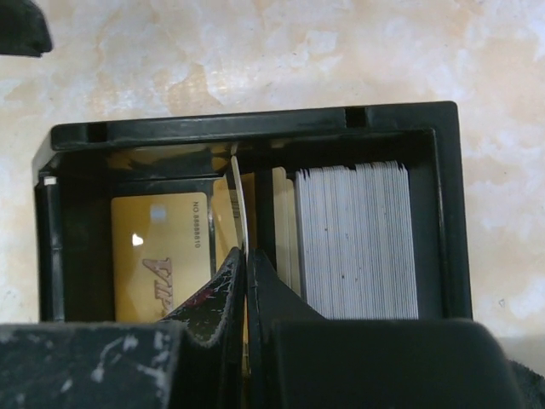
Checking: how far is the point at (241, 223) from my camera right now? Estimated at 15.2 centimetres.
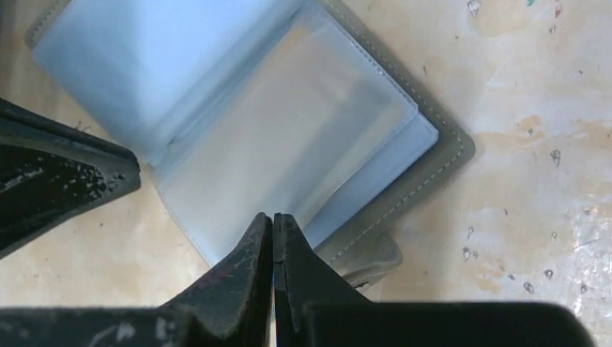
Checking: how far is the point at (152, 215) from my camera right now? Estimated at 19.9 centimetres.
